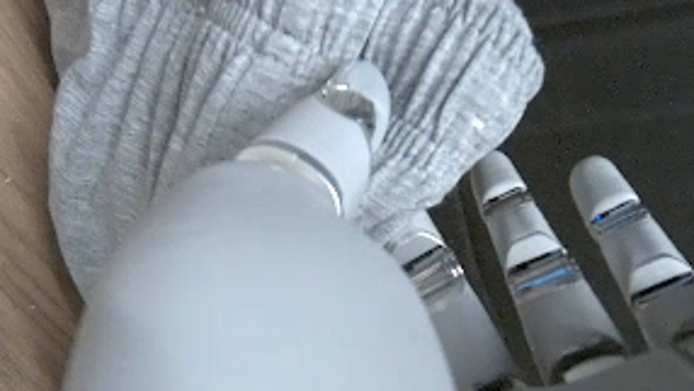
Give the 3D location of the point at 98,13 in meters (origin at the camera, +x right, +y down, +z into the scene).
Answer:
(-0.077, -0.051, 0.174)

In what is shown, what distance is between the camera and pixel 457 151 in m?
0.140

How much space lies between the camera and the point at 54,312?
0.784 ft

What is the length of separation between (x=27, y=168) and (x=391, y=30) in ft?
0.592

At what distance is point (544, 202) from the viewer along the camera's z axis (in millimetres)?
563

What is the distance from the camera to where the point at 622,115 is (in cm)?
48.1

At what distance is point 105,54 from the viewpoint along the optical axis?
6.90 inches

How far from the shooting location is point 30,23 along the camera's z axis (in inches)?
9.62

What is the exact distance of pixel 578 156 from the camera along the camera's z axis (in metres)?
0.519

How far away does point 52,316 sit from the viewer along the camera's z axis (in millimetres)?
238

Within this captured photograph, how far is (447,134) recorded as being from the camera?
0.139 m

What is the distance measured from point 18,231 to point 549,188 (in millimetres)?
474

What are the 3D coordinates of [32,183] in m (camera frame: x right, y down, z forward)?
(-0.138, -0.004, 0.237)

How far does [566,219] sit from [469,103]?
1.540ft

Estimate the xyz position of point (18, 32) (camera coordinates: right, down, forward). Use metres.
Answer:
(-0.141, -0.063, 0.239)
